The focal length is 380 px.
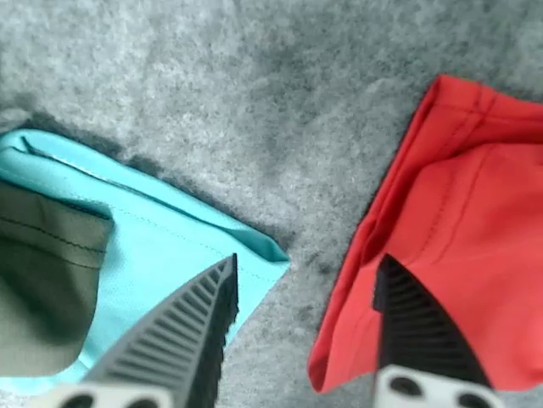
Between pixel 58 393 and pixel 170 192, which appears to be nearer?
pixel 58 393

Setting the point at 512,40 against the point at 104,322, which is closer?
the point at 512,40

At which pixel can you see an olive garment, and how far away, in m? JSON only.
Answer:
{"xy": [42, 272], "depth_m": 0.131}

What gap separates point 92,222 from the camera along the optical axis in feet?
0.445

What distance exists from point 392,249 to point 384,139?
42 millimetres

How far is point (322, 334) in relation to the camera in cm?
18.7

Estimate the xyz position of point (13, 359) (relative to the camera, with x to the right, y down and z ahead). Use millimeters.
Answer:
(-85, 51, 126)

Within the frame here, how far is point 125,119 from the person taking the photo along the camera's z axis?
0.125 meters

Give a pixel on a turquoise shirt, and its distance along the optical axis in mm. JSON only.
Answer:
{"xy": [170, 246], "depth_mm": 150}

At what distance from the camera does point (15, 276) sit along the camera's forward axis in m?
0.123

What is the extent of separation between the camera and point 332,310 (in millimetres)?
178

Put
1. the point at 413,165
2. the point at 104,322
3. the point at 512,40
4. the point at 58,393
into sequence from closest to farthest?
1. the point at 58,393
2. the point at 512,40
3. the point at 413,165
4. the point at 104,322

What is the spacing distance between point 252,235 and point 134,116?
0.061 metres

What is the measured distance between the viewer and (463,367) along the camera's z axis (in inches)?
3.15

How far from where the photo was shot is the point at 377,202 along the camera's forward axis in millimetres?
148

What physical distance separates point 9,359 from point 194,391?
0.287 ft

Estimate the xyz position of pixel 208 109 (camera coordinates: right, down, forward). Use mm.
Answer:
(-20, -31, 125)

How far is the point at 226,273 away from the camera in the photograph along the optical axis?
4.43 inches

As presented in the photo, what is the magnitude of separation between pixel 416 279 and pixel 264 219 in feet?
0.206
